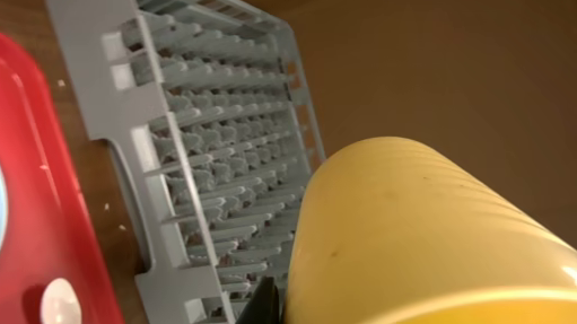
(1) What's the camera depth reading for the surface at column 29, row 16, in millimeters?
Solution: about 346 mm
(2) Tell me the distance between the surface at column 568, row 255 and the surface at column 29, row 16. In millimeters, please.
Solution: about 437 mm
(3) Is it the case that the surface at column 526, row 211 is closer to the camera than the surface at column 68, row 185? (Y/N)
Solution: N
(4) What's the depth to the surface at column 235, row 305, in millimeters?
Solution: about 499 mm
